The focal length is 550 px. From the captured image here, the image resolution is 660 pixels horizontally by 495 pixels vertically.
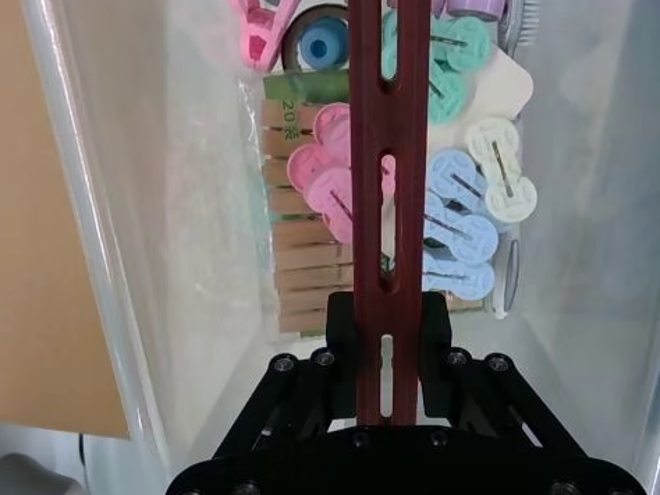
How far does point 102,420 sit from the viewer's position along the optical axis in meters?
0.532

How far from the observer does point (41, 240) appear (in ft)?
1.571

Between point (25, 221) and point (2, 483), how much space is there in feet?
0.933

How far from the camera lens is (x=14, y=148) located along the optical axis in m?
0.455

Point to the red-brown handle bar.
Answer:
(386,85)

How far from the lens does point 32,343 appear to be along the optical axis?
513 millimetres

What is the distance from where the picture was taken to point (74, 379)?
1.709 feet

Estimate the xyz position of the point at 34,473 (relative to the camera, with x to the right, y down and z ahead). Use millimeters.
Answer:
(-315, 241, 586)

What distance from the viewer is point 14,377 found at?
0.527 metres

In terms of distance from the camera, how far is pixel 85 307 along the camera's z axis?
0.497 meters

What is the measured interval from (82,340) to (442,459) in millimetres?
467

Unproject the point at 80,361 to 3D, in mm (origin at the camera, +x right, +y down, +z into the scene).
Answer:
(-233, 107, 514)

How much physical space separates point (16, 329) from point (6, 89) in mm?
215

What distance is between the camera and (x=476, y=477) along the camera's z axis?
0.363ft
